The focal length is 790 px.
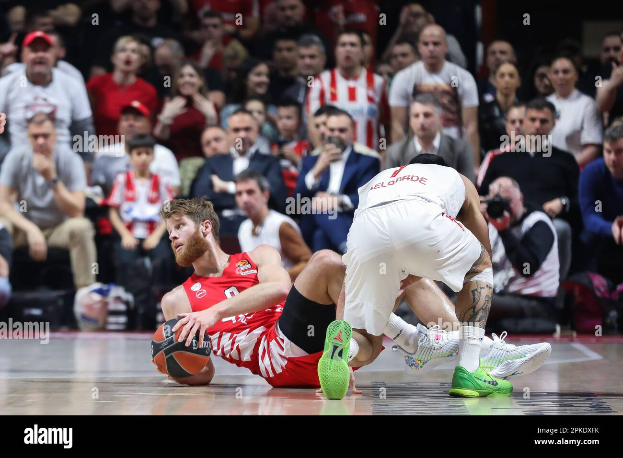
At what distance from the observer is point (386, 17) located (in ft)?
25.9

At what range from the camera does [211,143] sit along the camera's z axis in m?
7.46

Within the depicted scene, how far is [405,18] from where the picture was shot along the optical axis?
7.77 m

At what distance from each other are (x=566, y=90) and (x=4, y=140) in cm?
525

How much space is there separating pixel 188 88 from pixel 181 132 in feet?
1.43

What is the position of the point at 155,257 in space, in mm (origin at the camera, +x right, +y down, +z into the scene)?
(-1398, 256, 7094)

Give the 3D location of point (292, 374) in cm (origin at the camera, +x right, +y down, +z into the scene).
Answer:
(-9, 70, 380)

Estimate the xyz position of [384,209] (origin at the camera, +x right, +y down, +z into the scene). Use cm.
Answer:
(31, -9, 343)

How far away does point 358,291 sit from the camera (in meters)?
3.43

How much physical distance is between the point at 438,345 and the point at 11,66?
561cm

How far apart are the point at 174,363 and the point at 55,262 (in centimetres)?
390

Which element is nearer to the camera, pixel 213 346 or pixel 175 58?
pixel 213 346

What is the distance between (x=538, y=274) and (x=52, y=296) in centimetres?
421

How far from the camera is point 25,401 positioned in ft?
11.1

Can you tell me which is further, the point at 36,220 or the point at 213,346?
the point at 36,220

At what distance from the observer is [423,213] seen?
335 centimetres

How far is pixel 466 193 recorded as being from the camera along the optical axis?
3662 mm

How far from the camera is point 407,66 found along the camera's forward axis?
7.44 m

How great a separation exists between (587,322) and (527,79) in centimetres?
236

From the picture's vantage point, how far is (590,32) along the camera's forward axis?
8.15m
